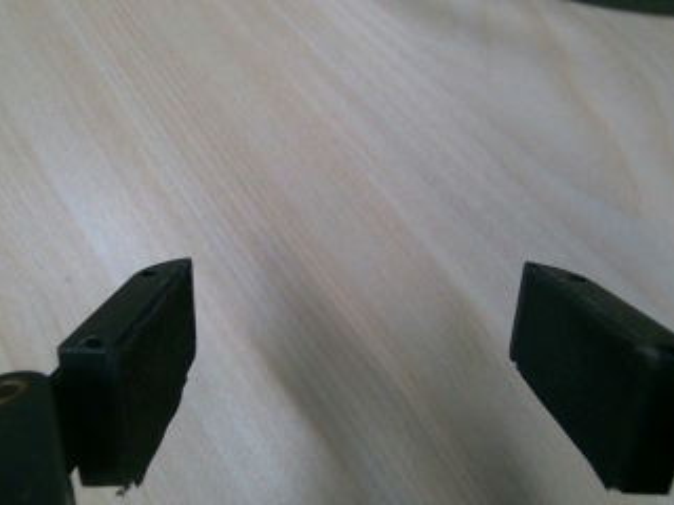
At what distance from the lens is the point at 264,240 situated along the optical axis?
13.4 centimetres

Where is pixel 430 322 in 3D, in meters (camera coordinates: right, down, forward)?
(0.026, 0.019, 0.128)

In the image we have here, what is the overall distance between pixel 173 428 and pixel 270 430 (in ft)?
0.09

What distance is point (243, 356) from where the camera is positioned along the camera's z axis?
0.424 feet

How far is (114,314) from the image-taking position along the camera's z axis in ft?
0.23

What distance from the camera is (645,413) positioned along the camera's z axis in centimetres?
6.7

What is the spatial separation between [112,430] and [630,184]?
0.455 feet

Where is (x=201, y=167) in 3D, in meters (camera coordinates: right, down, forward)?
(-0.042, -0.027, 0.140)

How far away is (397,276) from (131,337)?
80mm

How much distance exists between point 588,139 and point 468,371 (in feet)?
0.24

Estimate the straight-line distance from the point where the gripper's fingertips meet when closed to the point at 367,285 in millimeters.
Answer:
19

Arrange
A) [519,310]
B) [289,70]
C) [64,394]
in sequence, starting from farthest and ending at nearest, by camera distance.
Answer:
[289,70] → [519,310] → [64,394]

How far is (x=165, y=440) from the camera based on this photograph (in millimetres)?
126

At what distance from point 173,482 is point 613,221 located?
14.1 centimetres

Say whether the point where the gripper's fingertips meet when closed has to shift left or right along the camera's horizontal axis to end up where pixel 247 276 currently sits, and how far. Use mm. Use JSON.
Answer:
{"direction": "left", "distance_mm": 28}

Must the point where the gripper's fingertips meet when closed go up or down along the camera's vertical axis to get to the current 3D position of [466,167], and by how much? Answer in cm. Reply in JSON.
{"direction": "up", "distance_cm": 3.1}

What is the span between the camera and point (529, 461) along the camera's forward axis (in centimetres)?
12.0

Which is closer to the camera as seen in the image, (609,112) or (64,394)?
(64,394)

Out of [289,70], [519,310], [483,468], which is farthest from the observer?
[289,70]

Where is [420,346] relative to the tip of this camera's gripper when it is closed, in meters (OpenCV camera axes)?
(0.021, 0.019, 0.014)

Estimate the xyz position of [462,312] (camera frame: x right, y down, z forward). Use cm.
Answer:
(3.4, 1.6, 12.8)

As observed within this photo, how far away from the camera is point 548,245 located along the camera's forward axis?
5.08 inches

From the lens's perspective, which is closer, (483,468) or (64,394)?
(64,394)

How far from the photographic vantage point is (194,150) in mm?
141

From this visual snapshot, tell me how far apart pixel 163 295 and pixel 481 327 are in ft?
0.28

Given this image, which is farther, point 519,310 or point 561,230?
point 561,230

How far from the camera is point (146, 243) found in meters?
0.14
